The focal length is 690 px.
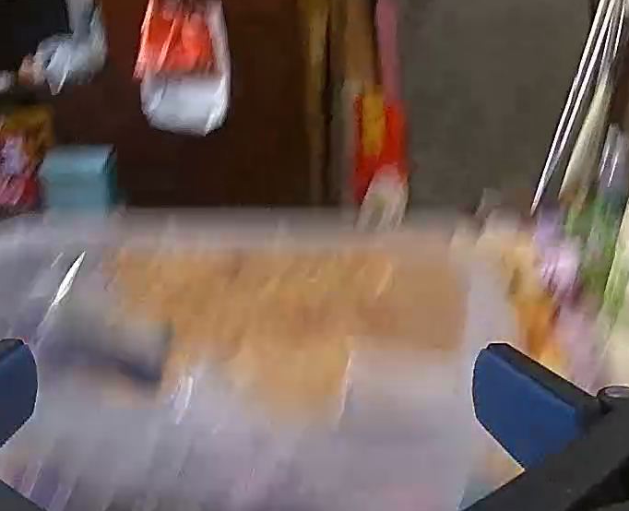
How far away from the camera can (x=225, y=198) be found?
2574 mm

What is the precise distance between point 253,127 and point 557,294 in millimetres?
1645

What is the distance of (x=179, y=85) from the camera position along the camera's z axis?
7.912ft

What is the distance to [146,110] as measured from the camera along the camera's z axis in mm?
2480

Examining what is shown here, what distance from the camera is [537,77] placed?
2.514m

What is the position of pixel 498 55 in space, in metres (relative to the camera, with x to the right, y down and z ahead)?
(0.720, -0.755, 2.514)

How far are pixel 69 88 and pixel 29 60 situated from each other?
345 mm

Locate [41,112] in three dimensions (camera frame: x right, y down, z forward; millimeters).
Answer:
(-1115, -575, 2611)

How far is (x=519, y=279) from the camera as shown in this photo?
1.081 meters

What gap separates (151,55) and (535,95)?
1.470 metres

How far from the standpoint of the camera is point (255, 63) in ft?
7.844

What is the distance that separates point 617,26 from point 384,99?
1.135 m

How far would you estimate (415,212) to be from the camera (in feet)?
8.937

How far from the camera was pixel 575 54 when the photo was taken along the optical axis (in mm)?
2458

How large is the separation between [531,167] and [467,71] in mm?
456

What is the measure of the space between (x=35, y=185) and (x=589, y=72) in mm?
2030

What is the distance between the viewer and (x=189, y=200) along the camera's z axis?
260.0cm

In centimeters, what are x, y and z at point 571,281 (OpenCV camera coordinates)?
(40.3, 4.7, 102.8)
